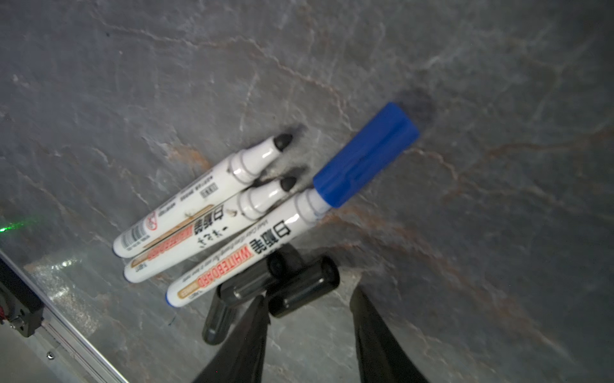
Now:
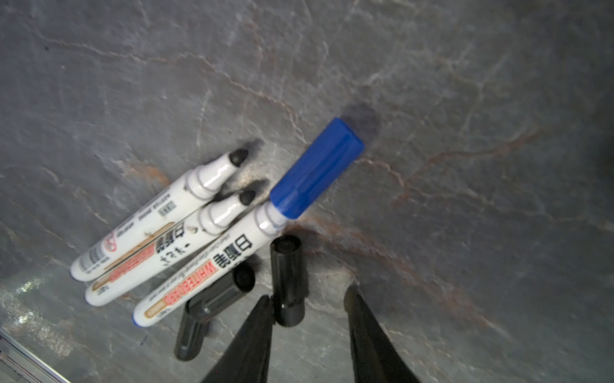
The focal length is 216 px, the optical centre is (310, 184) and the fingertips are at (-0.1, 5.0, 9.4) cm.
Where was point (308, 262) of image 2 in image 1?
[343, 256]
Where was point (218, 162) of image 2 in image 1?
[262, 146]
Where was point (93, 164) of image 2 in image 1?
[139, 146]
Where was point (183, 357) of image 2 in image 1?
[210, 341]
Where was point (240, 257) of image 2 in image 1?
[277, 244]
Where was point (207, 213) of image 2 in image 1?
[247, 197]
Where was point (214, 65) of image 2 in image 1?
[264, 49]
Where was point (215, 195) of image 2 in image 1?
[254, 180]
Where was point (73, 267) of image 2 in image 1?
[116, 243]
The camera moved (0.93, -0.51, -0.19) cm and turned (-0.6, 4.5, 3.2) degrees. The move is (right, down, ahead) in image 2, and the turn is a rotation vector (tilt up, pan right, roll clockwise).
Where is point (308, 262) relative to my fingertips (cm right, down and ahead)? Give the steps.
Match in image 1: (343, 256)
Lens distortion: small
Corrected for the turn = (343, 256) rotated by (0.6, -4.5, -3.2) degrees = (330, 251)
Shift in x = 330 - 308 = 22 px
Pixels from centre = 330 - 310 = 20 px
Depth = (focal length × move right - pixels from centre × move ahead) / shift = (216 × 0.93 - 20 × (-0.19)) / 22 = (200.88 - (-3.8)) / 22 = 204.68 / 22 = 9.3 cm
Right of the camera ≈ -0.1 cm
Down from the camera ≈ 3.2 cm
From the fingertips = (right, down, depth) - fingertips = (-0.1, 3.2, 9.3) - (-0.1, 5.0, 9.4) = (0.0, -1.8, -0.1) cm
Between the fingers? maybe
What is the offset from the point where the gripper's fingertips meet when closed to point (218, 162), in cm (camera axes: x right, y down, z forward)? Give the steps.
Match in image 1: (262, 146)
Lens distortion: small
Corrected for the turn = (262, 146) rotated by (0.6, -4.5, -3.2) degrees = (242, 146)
Shift in x = 242 - 218 = 24 px
Pixels from centre = 242 - 310 = -68 px
Depth = (focal length × move right - pixels from centre × move ahead) / shift = (216 × 0.93 - (-68) × (-0.19)) / 24 = (200.88 - 12.92) / 24 = 187.96 / 24 = 7.8 cm
Right of the camera = (x - centre x) × depth / focal length = (218 - 310) × 7.8 / 216 = -3.3 cm
Down from the camera = (y - centre y) × depth / focal length = (162 - 184) × 7.8 / 216 = -0.8 cm
From the fingertips = (right, down, depth) - fingertips = (-3.3, -0.8, 7.8) - (-0.1, 5.0, 9.4) = (-3.2, -5.8, -1.6) cm
Between the fingers? no
